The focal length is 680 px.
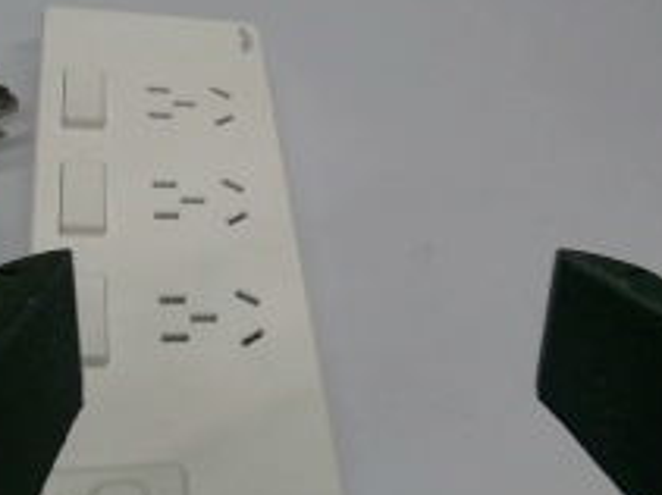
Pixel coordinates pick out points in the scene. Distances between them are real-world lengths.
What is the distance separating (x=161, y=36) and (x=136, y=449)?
0.541 feet

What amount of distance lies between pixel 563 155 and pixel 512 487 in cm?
17.0

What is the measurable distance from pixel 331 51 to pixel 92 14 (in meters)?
0.115

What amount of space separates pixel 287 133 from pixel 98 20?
8.7 cm

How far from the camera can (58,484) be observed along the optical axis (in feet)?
0.534

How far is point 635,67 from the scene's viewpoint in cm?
39.7

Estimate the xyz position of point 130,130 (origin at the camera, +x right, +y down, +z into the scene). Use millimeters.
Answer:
(-71, -41, 235)

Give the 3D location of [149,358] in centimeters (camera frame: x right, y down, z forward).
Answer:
(-5.3, 3.2, 19.1)

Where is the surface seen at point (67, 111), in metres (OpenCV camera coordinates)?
(-0.092, -0.048, 0.231)

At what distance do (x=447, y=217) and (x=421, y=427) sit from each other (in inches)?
3.75

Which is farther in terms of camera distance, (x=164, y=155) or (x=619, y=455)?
(x=164, y=155)

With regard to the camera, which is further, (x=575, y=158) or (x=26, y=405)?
(x=575, y=158)

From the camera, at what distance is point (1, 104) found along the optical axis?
234 millimetres

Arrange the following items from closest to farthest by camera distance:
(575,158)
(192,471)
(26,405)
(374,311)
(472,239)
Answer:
(26,405)
(192,471)
(374,311)
(472,239)
(575,158)

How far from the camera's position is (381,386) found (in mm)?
237

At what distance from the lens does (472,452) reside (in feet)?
0.767

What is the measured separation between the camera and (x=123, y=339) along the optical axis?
192 mm

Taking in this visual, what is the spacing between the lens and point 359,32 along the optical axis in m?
0.344

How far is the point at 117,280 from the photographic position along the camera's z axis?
202 millimetres

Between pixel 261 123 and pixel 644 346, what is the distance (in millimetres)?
189

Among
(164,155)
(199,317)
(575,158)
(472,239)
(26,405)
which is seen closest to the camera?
(26,405)

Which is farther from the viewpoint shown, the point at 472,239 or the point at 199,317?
the point at 472,239

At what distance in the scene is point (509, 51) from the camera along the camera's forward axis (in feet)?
1.220
